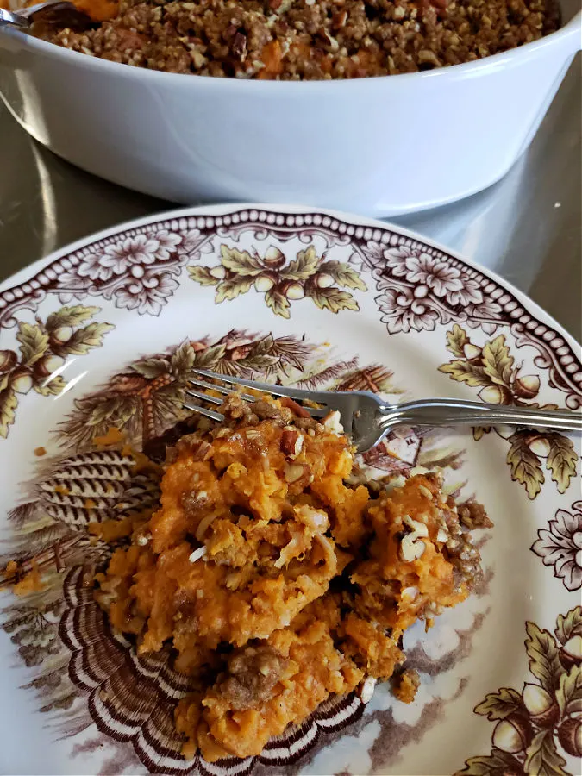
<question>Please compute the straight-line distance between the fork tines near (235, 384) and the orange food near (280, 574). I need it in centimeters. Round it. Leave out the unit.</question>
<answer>9</answer>
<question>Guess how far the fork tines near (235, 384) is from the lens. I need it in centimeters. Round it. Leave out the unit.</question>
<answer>33</answer>
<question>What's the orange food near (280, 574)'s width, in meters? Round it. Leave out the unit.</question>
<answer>0.12</answer>
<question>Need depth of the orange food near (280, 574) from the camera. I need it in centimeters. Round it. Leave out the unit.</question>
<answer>27</answer>
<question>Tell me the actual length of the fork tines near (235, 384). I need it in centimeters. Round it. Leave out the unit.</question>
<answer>5</answer>
